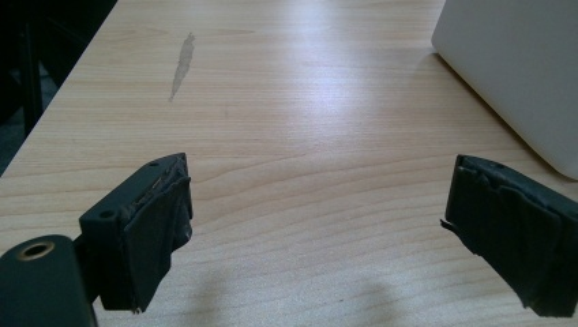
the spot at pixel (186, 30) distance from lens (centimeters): 24.8
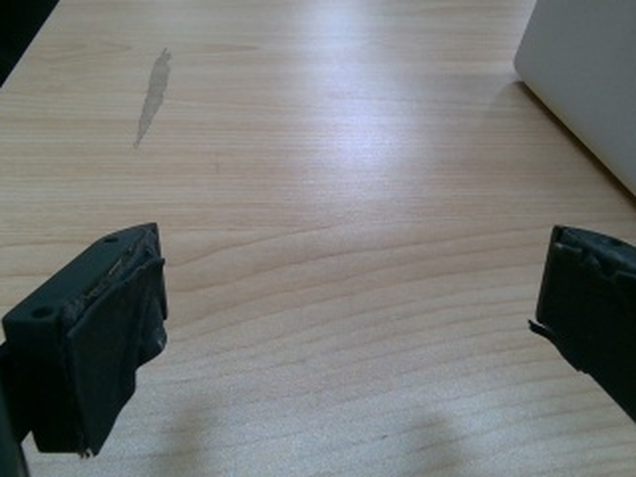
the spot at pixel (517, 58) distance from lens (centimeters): 24.6
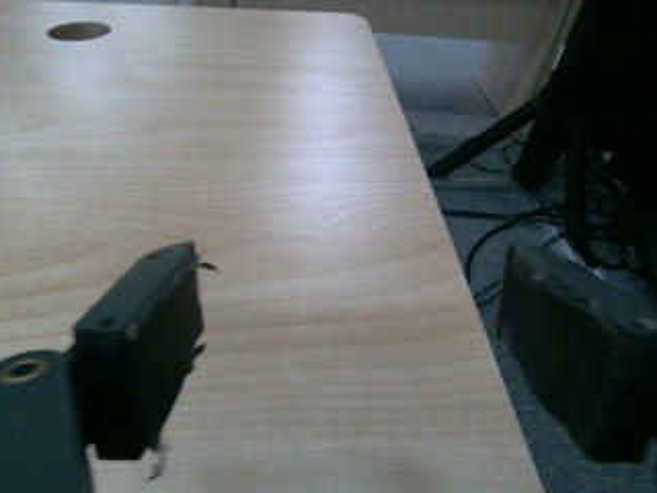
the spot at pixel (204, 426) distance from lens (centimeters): 12.7
